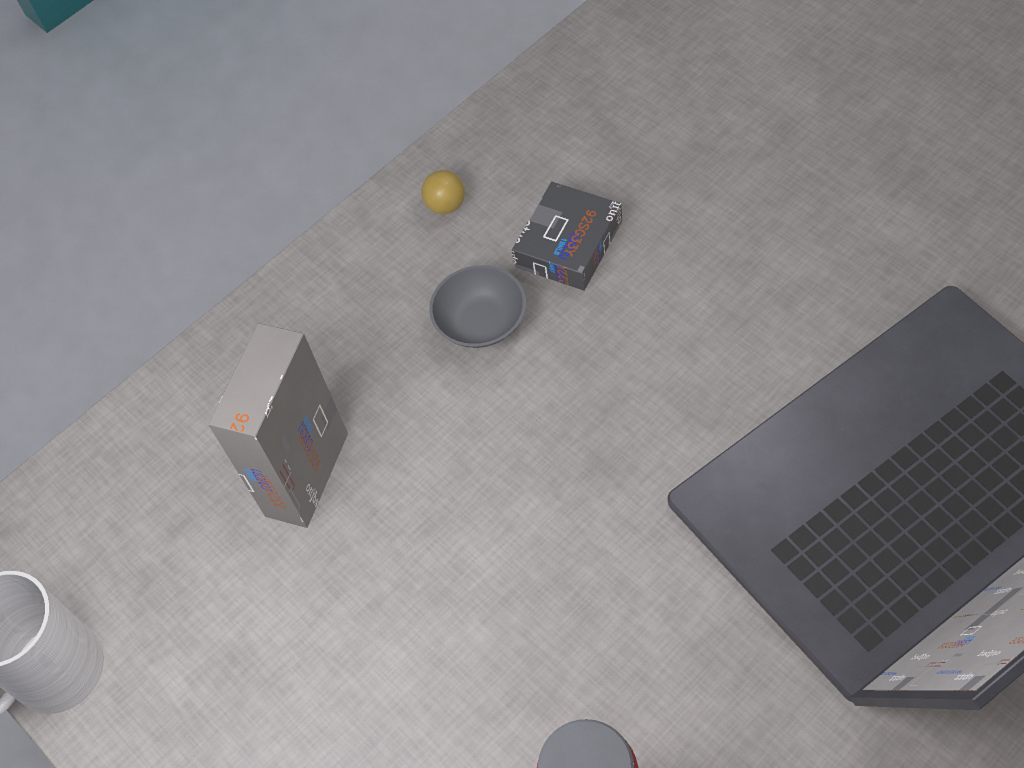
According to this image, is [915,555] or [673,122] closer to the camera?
[915,555]

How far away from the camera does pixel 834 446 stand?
1.147 m

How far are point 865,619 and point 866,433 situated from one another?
0.547 feet

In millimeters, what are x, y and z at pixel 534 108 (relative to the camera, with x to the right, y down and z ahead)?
(23, -282, 1392)

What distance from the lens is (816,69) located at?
137.8 centimetres

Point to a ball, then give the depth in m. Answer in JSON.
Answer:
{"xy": [443, 192], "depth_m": 1.300}

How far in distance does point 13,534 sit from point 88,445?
0.335 feet

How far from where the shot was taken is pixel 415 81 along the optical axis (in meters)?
2.369

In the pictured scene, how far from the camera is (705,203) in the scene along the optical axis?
1.307 m

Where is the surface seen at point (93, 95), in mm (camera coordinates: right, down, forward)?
(-750, -517, 2436)

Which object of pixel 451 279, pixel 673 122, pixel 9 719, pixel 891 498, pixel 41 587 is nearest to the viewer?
pixel 41 587

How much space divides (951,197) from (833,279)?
147mm

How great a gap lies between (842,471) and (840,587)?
104 millimetres

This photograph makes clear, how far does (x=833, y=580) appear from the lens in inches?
42.76

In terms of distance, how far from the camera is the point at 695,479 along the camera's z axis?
3.758 ft

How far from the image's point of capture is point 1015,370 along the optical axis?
1.166 meters

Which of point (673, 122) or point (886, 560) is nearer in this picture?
point (886, 560)

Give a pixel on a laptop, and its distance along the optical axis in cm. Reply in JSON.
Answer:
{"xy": [888, 513], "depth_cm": 111.1}

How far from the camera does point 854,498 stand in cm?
112.0
